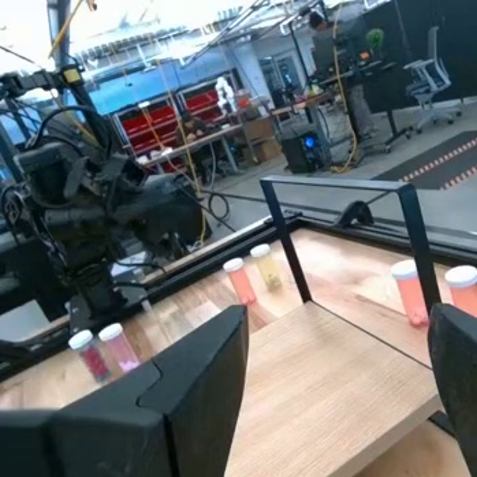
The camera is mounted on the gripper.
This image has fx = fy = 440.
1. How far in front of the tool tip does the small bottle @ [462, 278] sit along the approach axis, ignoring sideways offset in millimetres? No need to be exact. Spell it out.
two hundred eight millimetres
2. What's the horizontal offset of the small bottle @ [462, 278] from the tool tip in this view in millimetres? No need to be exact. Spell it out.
one hundred thirteen millimetres to the right
